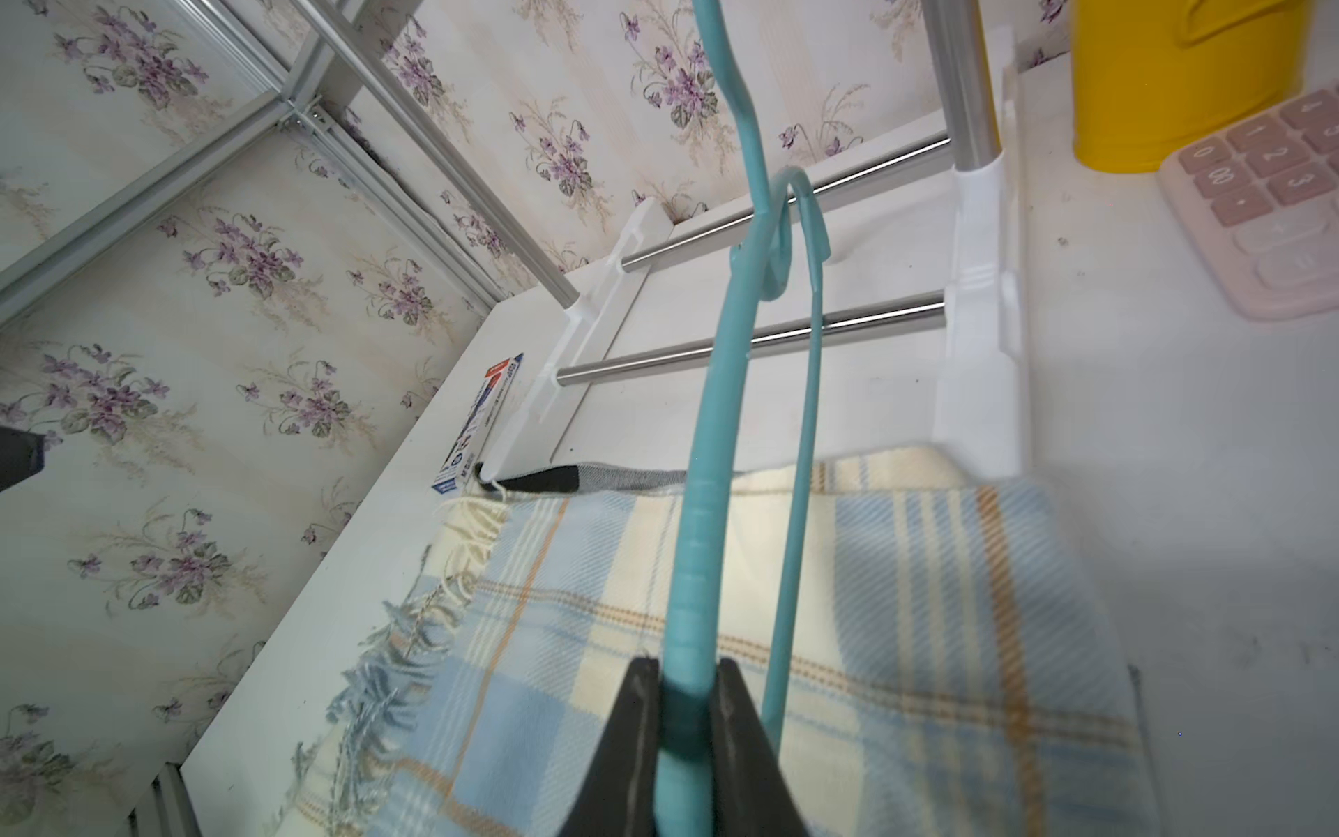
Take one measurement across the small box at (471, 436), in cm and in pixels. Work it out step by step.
True size ~ 18.5 cm
Edges: (444, 493), (510, 357)
Size in the image = sqrt((510 - 444)**2 + (493 - 357)**2) = 151 px
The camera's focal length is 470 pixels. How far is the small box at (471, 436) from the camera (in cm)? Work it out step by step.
Depth = focal length * true size / size in the image = 470 * 18.5 / 151 = 57.6 cm
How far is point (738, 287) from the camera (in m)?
0.114
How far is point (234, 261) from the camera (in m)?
0.632
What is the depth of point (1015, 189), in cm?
26.1
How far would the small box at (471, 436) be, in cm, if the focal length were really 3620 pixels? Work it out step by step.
Depth = focal length * true size / size in the image = 3620 * 18.5 / 151 = 443.5 cm
